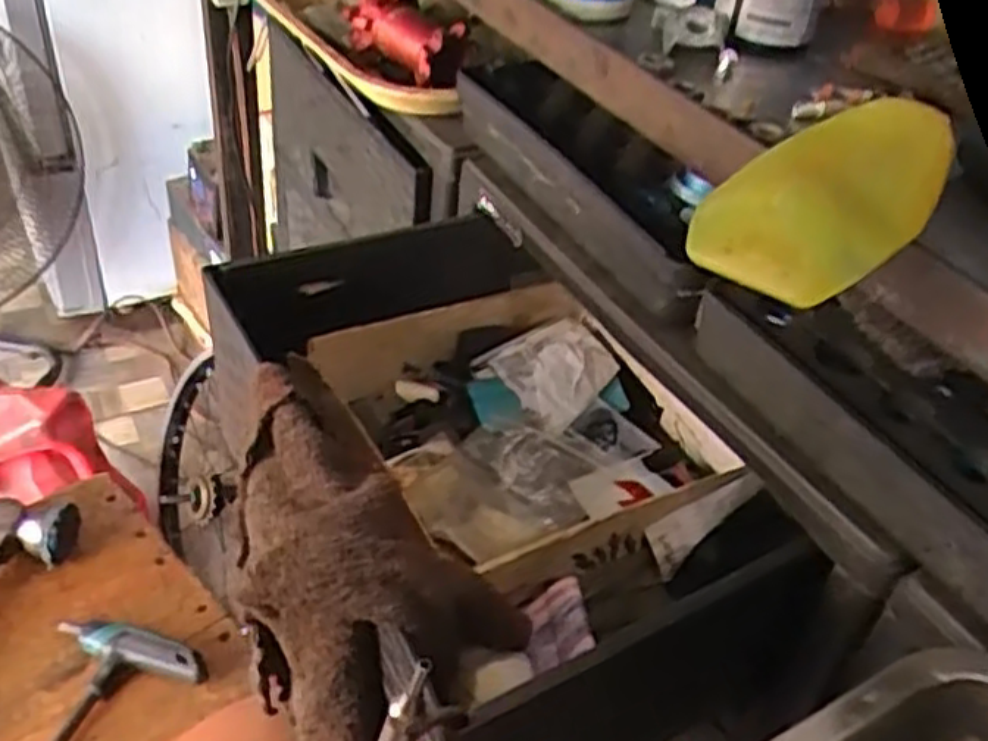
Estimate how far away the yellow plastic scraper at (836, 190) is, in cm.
30.6
